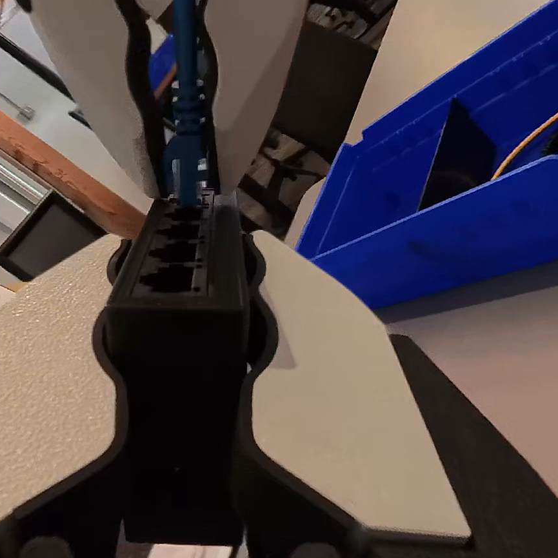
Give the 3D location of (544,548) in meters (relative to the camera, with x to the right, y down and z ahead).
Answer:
(0.030, 0.032, 0.069)

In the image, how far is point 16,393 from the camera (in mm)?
74

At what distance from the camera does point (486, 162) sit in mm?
582

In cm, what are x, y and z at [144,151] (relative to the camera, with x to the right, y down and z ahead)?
(-3.7, -3.3, 13.1)

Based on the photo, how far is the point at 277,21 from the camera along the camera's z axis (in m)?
0.120

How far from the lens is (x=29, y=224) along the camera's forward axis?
996 mm

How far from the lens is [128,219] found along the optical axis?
318.7cm

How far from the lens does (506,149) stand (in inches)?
23.13

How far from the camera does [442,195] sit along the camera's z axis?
52.3 cm

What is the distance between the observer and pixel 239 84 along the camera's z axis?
124mm

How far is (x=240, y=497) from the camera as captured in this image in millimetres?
77

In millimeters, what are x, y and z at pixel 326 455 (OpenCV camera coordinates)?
(5, 24, 75)
